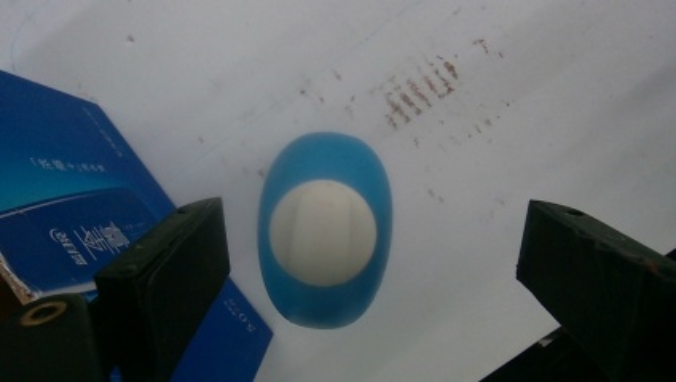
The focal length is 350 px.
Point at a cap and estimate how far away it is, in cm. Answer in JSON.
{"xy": [321, 231], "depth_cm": 9.9}
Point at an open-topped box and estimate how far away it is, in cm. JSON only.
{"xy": [72, 191], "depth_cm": 19.0}
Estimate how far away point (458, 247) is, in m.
0.30
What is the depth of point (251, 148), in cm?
29.1
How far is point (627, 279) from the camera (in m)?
0.06
